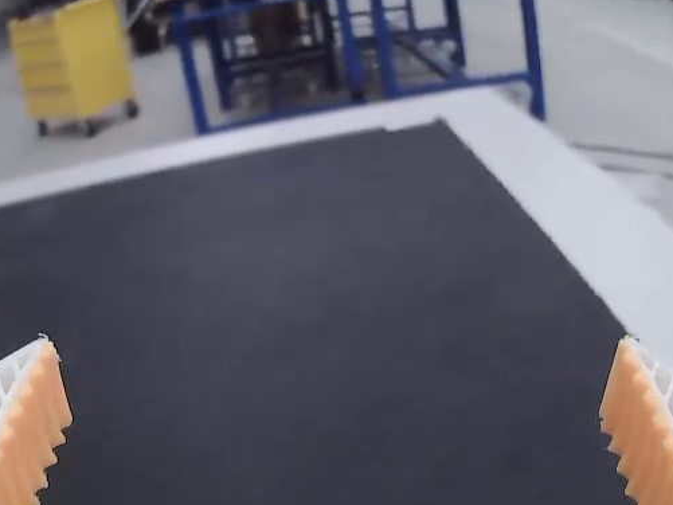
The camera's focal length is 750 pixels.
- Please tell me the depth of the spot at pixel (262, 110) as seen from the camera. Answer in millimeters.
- 4023 millimeters
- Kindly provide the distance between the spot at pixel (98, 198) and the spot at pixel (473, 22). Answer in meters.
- 5.041 meters
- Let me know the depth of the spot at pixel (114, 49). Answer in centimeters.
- 440.7 centimeters
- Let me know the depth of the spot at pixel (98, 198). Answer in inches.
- 36.6 inches
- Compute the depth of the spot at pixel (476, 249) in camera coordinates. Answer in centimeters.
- 62.4 centimeters
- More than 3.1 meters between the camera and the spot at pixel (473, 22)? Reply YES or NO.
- YES
